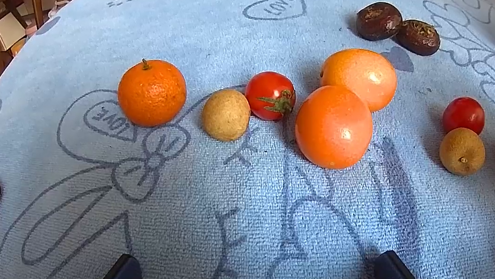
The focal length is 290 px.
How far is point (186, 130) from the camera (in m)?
0.153
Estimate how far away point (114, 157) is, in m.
0.140
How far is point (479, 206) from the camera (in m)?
0.118
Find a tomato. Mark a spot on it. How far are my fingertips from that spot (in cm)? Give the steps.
Where the fingertips would meet: at (257, 248), depth ≈ 13.1 cm
Tomato: at (269, 92), depth ≈ 14.2 cm
Forward = object depth - fingertip depth = 14.2 - 13.1 = 1.1 cm
Right of the fingertips ≈ 0.6 cm
Down from the fingertips ≈ -7.6 cm
Straight-line distance = √(forward² + right² + down²) = √(1.1² + 0.6² + (-7.6)²) = 7.7 cm
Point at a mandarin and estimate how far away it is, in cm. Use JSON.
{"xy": [152, 92], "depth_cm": 13.7}
